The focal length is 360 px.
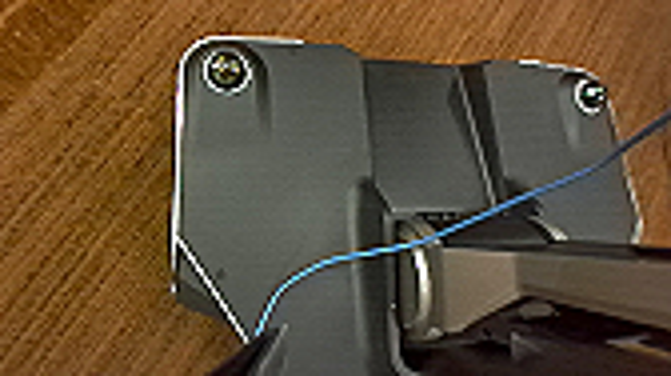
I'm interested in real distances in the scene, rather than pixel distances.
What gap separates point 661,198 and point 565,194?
68.5 cm

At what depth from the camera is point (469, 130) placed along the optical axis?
1.734ft

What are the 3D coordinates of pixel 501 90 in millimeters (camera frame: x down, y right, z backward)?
(-143, 242, -527)

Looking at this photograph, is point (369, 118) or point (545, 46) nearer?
point (369, 118)

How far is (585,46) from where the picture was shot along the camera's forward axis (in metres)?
0.934

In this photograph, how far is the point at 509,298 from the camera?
0.962 ft

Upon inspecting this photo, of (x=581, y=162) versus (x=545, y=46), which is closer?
(x=581, y=162)

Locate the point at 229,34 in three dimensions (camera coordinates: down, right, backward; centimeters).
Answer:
(-30.5, -20.9, -71.6)

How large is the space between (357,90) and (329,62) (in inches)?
2.01

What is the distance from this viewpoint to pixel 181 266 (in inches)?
15.24

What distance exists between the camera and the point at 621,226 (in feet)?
1.743

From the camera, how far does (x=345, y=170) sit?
1.426ft

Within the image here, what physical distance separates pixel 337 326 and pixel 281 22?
0.616 m

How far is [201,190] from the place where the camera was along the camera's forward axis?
39.8cm

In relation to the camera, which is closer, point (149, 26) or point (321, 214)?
point (321, 214)

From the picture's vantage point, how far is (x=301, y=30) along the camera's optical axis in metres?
0.755

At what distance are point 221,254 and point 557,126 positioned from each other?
50.2cm
